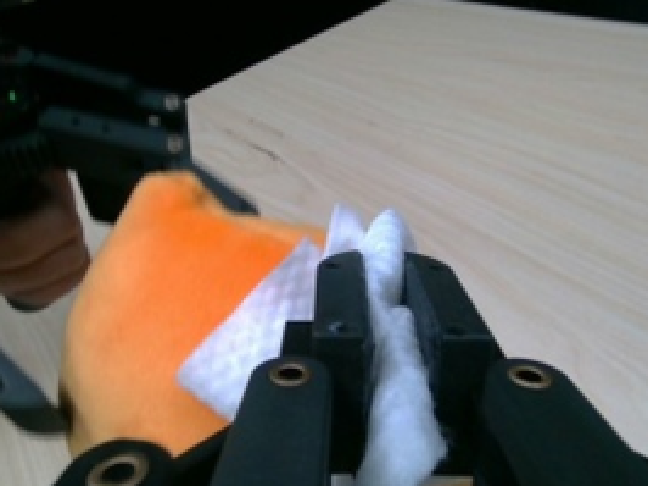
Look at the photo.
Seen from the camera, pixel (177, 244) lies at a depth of 136 mm.
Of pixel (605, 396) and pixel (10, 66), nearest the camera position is pixel (10, 66).
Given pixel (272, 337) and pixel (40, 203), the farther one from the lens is pixel (40, 203).
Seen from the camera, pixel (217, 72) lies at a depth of 703 mm.
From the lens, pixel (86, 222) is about 396 mm away.
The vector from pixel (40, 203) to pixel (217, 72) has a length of 560 mm.
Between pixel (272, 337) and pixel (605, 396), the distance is 172 mm.
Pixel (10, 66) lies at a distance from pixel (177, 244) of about 99 mm.
